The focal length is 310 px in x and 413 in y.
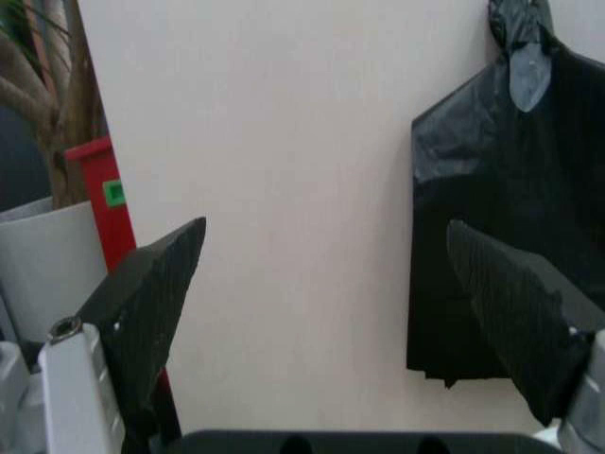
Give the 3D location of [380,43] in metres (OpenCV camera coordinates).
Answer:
(0.113, -0.199, 0.439)

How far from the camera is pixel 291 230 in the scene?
49.3 centimetres

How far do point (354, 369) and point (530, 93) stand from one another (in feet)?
1.309

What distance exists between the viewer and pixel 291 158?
0.472 m

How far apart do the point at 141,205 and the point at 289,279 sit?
25.5cm

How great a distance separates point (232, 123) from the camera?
1.523 feet

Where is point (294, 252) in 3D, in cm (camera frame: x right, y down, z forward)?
(-1.1, 2.9, 50.0)

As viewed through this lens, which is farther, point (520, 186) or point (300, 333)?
point (300, 333)

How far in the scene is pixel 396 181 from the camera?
475 mm

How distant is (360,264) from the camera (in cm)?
50.1

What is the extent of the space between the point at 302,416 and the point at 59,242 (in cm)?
60.6

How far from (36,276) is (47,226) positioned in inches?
3.73

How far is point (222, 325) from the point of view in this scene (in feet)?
1.733

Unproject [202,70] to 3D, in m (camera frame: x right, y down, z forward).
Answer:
(-0.145, -0.174, 0.451)

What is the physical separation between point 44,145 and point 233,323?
26.49 inches

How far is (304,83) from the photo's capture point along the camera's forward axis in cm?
45.1

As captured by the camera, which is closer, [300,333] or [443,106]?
[443,106]

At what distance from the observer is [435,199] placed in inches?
16.02

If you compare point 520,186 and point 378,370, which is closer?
point 520,186

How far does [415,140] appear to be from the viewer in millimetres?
419

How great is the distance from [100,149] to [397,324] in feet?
2.054
